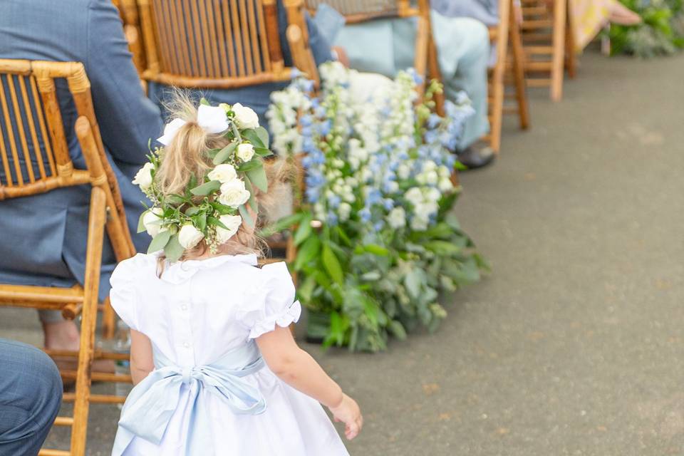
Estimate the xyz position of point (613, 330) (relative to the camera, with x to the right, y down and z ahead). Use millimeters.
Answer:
(872, 331, 2840)

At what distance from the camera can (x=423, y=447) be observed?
231cm

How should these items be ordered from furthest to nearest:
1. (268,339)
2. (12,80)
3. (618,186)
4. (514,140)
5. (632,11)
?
(632,11)
(514,140)
(618,186)
(12,80)
(268,339)

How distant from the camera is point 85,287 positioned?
6.98 ft

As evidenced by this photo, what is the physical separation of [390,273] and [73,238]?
1.02 metres

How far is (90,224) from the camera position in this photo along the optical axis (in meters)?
2.14

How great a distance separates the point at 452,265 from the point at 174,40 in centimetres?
119

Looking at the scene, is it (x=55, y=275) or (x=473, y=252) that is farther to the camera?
(x=473, y=252)

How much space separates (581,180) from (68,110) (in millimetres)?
2742

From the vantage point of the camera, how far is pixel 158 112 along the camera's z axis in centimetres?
233

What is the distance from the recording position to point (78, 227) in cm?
223

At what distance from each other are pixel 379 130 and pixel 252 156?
1317 millimetres

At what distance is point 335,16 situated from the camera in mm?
3219

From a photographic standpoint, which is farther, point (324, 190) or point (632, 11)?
point (632, 11)

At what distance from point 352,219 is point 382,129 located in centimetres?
31

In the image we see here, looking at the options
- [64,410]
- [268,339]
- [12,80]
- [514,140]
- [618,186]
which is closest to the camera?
[268,339]

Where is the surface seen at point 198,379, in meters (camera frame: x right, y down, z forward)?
(-0.26, 0.28, 1.62)

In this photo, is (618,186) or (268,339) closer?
(268,339)

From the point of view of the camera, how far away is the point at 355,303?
2738mm

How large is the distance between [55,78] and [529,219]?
230 centimetres

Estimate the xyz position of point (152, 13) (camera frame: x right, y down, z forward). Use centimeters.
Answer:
(-61, -69, 285)

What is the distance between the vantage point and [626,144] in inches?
183

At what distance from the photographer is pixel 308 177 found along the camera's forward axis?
109 inches
